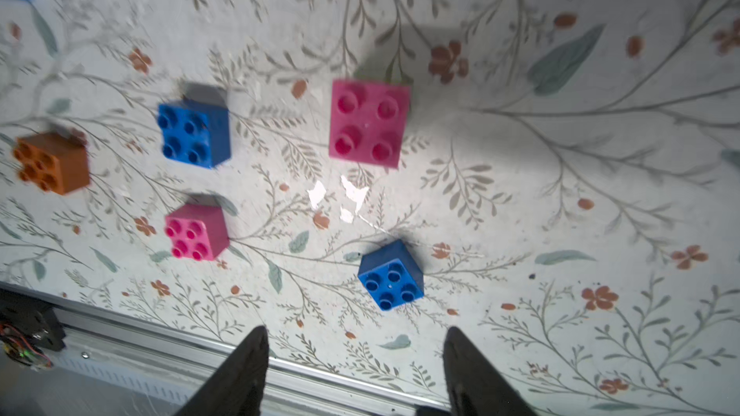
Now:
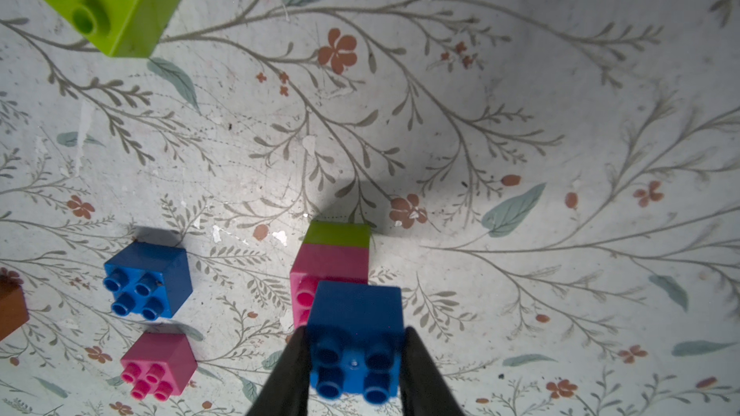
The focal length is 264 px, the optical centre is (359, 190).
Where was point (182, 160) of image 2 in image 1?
[232, 4]
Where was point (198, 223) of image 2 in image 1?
[242, 78]
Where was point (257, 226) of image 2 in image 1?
[296, 82]
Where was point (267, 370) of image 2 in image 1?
[293, 253]
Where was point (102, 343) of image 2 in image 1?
[149, 214]
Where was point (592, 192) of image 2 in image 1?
[660, 35]
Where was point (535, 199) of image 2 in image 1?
[591, 46]
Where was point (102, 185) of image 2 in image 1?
[160, 35]
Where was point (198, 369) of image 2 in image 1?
[230, 247]
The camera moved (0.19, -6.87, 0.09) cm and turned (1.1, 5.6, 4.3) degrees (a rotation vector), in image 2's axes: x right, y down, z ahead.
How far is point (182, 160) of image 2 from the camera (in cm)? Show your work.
In image 1: (232, 4)
Lens distortion: small, but non-square pixels can throw off triangulation
Estimated depth ≈ 13.1 cm
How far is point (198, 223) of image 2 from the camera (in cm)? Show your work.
In image 1: (242, 78)
Lens distortion: small, but non-square pixels can throw off triangulation
Estimated depth ≈ 14.5 cm
